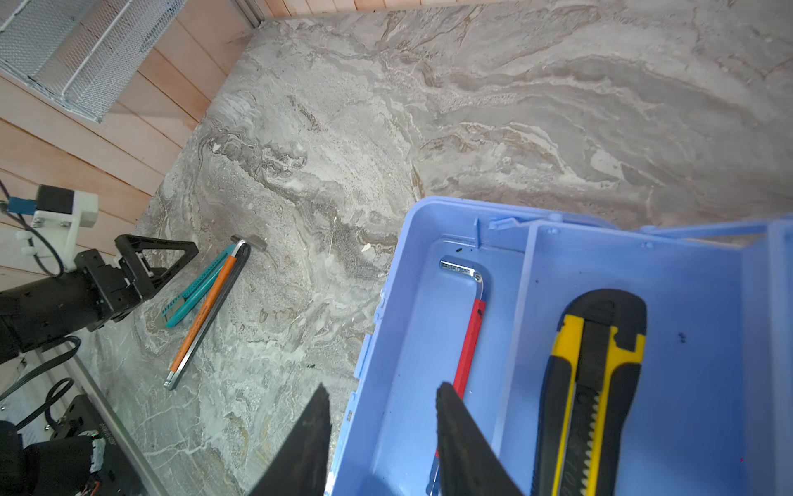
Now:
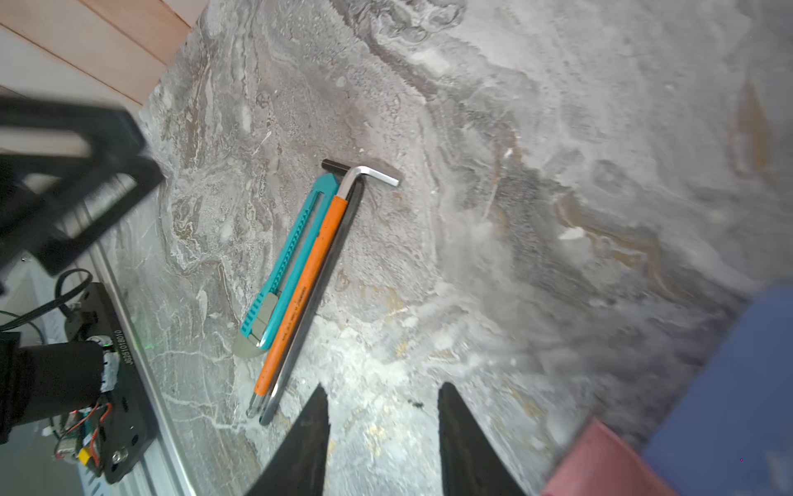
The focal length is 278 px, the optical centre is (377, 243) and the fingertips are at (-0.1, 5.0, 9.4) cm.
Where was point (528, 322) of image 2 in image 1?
[356, 296]
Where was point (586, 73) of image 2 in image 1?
[360, 176]
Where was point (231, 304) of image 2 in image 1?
[194, 361]
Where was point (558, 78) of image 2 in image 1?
[349, 180]
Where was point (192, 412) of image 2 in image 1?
[169, 454]
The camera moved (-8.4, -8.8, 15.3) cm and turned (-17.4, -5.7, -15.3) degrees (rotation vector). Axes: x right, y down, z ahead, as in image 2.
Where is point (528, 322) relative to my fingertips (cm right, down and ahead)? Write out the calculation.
Same point in image 1: (356, 296)
Lens distortion: small
Corrected for the turn = (356, 296) rotated by (17.4, 5.7, 15.3) degrees = (382, 208)
Disparity in x = 382 - 528 = -146 px
Pixels from centre = 382 - 377 = 5 px
Depth = (focal length × move right - pixels from centre × move ahead) / disparity = (278 × (-8.4) - 5 × 15.3) / (-146) = (-2335.2 - 76.5) / (-146) = -2411.7 / (-146) = 16.5 cm
Right of the camera ≈ 9.0 cm
Down from the camera ≈ 4.5 cm
From the fingertips = (right, down, depth) - fingertips = (9.0, 4.5, 16.5) - (-0.1, 5.0, 9.4) = (9.1, -0.5, 7.1) cm
If I closed now, would that point be between the fingertips? no
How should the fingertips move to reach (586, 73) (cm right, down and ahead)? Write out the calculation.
Same point in image 1: (360, 176)
Lens distortion: small
Corrected for the turn = (360, 176) rotated by (17.4, 5.7, 15.3) degrees = (420, 78)
Disparity in x = 420 - 586 = -166 px
Pixels from centre = 420 - 377 = 43 px
Depth = (focal length × move right - pixels from centre × move ahead) / disparity = (278 × (-8.4) - 43 × 15.3) / (-166) = (-2335.2 - 657.9) / (-166) = -2993.1 / (-166) = 18.0 cm
Right of the camera ≈ 13.7 cm
Down from the camera ≈ -10.3 cm
From the fingertips = (right, down, depth) - fingertips = (13.7, -10.3, 18.0) - (-0.1, 5.0, 9.4) = (13.8, -15.3, 8.6) cm
If I closed now, would that point be between the fingertips? no
